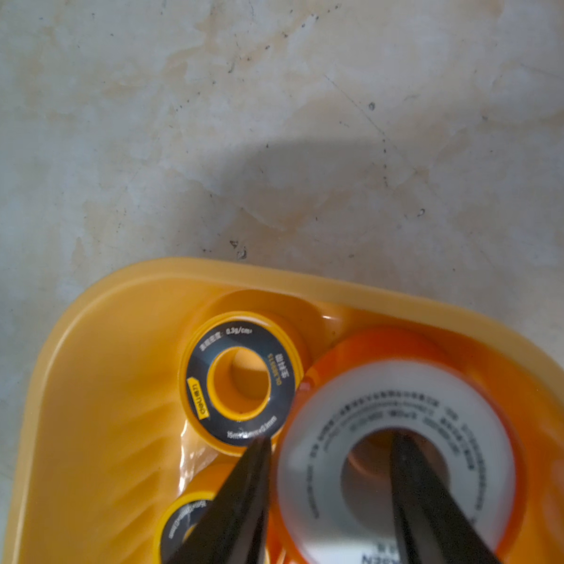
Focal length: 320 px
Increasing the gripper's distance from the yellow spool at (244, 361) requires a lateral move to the right.
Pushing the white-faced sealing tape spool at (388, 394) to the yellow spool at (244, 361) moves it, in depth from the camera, farther
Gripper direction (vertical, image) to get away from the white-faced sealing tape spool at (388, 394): down.
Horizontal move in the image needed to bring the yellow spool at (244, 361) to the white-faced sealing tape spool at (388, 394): right.
